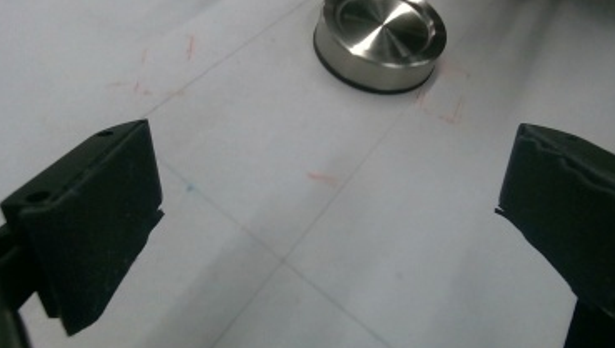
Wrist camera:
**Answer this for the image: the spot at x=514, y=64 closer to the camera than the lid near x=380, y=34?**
No

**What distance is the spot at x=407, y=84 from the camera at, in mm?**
195

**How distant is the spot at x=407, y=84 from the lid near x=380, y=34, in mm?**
31

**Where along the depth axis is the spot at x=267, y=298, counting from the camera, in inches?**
5.4

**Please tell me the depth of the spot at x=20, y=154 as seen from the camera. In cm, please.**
15.0

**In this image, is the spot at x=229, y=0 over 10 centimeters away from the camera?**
Yes

